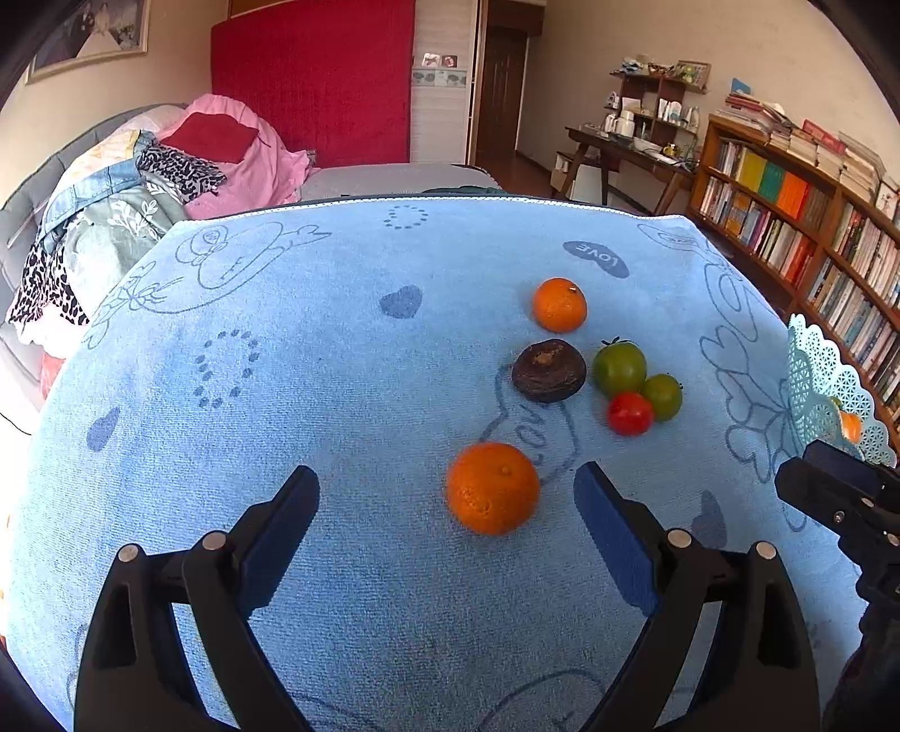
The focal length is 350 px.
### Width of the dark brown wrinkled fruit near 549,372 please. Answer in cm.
about 4 centimeters

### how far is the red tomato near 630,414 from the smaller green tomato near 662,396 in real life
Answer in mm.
about 30 millimeters

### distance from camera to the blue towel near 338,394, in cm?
about 19 centimeters

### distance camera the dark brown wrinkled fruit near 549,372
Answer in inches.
about 7 inches

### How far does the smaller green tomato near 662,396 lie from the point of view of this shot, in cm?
about 18 centimeters

